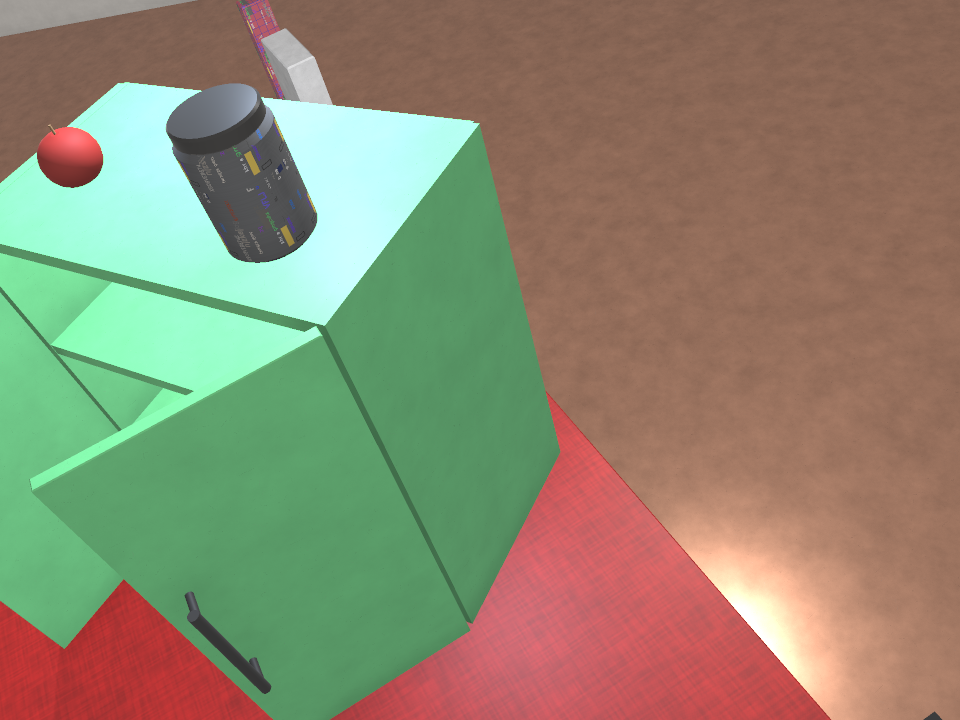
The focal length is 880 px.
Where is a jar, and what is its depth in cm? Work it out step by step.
Location: (242, 172)
Edge pixels: (202, 91), (284, 256)
Apparent span = √((284 - 202)² + (256 - 91)²) = 184 px
True span ≈ 14.4 cm
Distance = focal length · true span / apparent span = 880 · 14.4 / 184 = 68.9 cm
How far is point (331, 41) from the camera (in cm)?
350.9
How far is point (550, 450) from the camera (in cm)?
117.9
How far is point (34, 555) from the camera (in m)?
1.09
